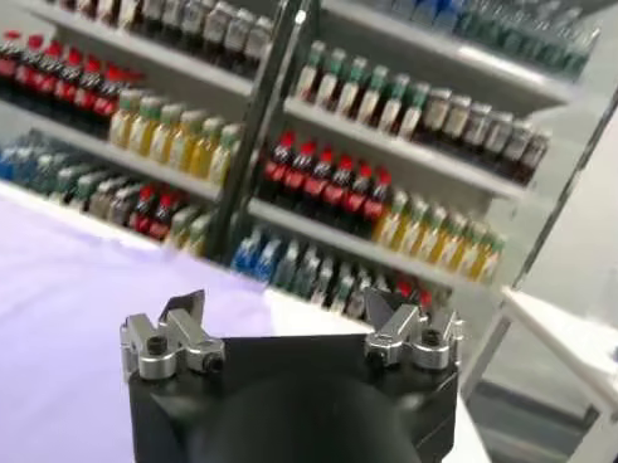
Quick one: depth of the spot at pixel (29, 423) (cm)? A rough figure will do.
24cm

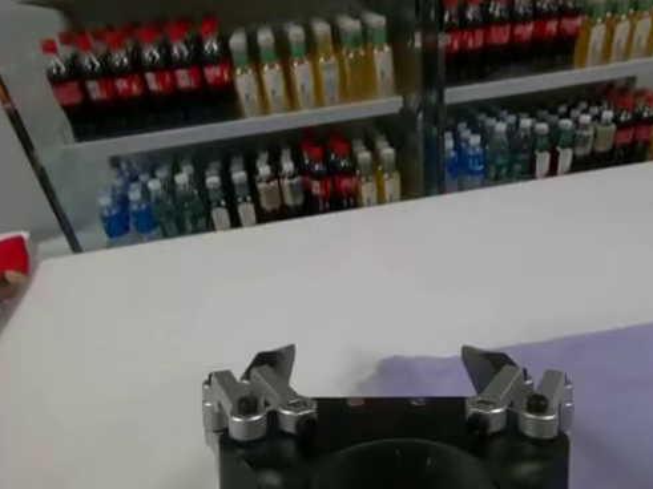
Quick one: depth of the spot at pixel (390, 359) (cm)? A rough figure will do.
28cm

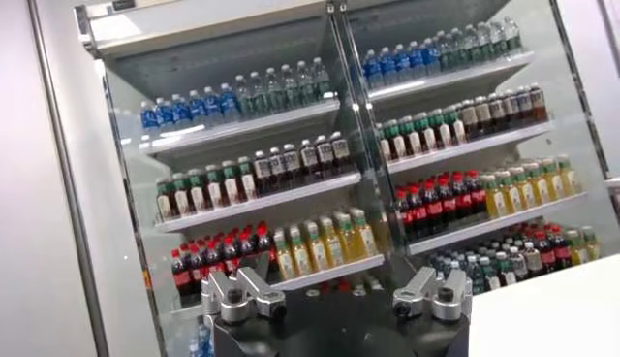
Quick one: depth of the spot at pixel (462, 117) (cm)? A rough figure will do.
147cm

